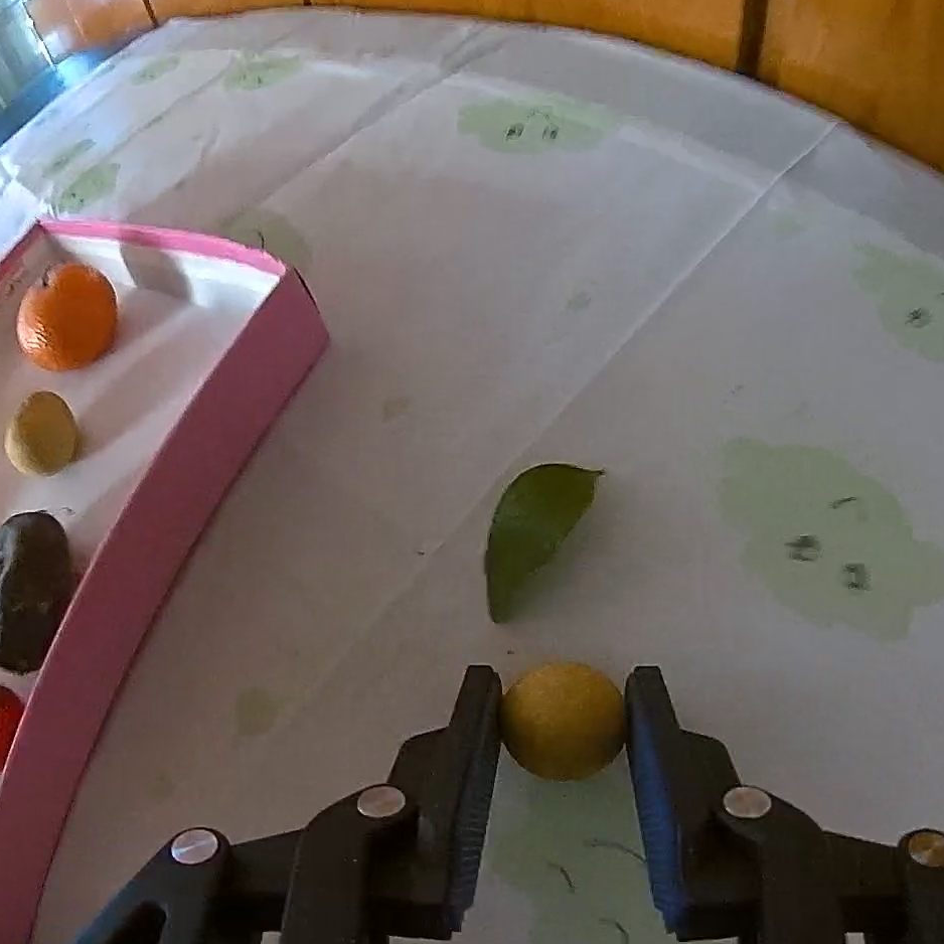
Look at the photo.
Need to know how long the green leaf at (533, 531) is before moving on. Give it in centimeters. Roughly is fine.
Roughly 3 cm.
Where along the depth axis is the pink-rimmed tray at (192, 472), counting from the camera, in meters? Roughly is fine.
About 0.14 m.
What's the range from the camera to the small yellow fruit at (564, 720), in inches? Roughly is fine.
It's roughly 4 in from the lens.
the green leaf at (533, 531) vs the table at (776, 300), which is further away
That would be the table.
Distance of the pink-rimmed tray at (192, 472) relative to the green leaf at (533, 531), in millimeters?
88 mm or so.
